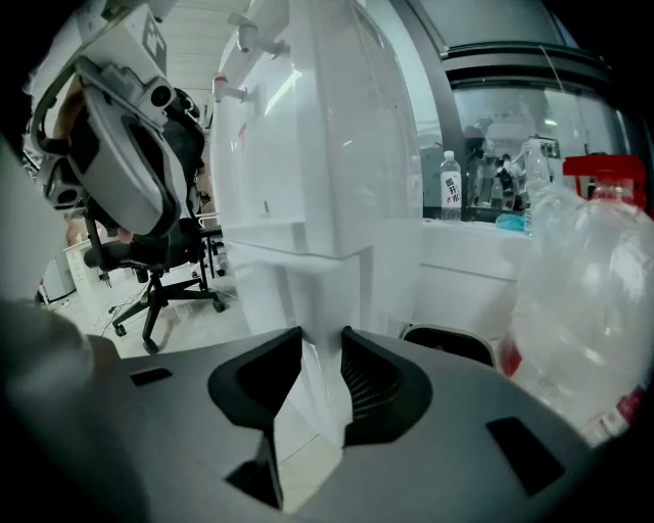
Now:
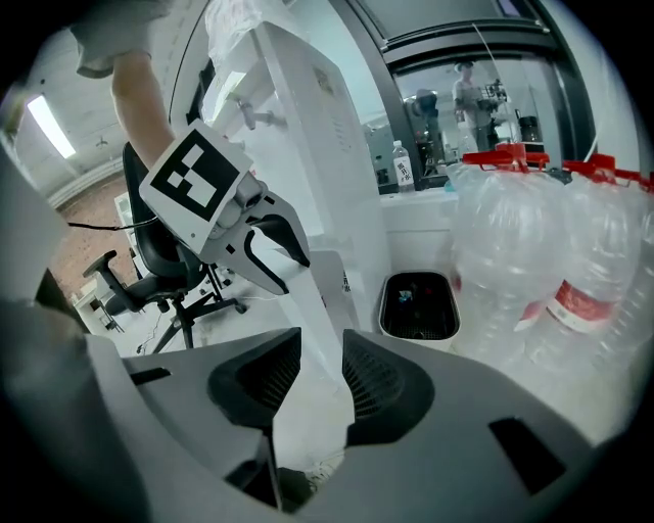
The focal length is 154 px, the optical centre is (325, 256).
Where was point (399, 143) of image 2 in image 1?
[450, 154]
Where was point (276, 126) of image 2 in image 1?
[282, 57]
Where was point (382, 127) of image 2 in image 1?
[430, 147]
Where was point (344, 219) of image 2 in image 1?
[365, 206]
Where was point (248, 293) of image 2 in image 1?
[233, 291]
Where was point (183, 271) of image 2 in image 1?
[164, 245]
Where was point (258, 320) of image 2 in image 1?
[230, 326]
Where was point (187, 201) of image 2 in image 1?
moved
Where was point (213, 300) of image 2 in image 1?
[197, 287]
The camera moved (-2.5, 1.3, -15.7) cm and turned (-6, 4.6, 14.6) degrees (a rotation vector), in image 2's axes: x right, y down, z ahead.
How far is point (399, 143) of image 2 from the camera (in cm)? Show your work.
Match in image 1: (450, 154)
Lens distortion: too large to triangulate
Depth: about 48.4 cm
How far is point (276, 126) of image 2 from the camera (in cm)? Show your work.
Match in image 1: (282, 57)
Lens distortion: too large to triangulate
Depth: about 21.9 cm
